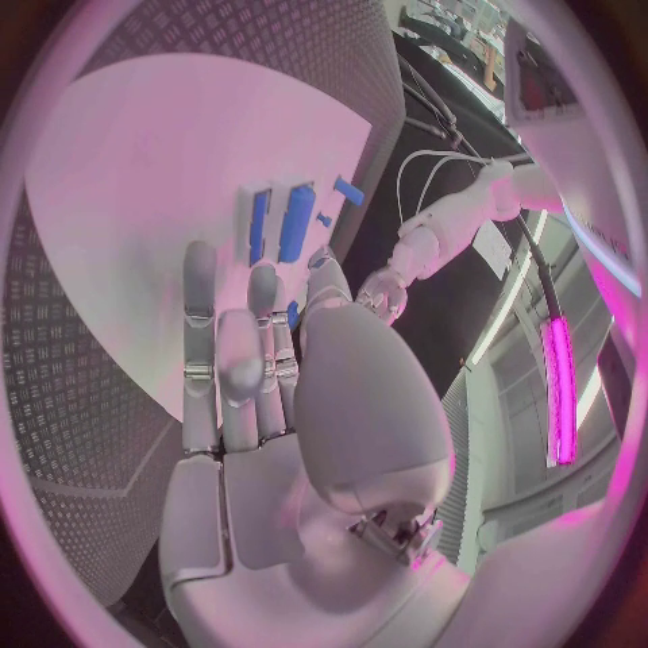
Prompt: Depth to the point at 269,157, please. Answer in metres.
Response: It's roughly 0.11 metres from the lens.

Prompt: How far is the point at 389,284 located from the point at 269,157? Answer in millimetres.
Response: ~292 millimetres

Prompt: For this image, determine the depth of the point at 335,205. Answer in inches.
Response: 12 inches from the camera.

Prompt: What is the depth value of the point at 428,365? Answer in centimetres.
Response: I'd estimate 108 centimetres.

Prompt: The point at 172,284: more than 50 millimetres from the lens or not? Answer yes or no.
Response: Yes.

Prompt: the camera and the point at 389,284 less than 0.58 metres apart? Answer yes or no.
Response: Yes.

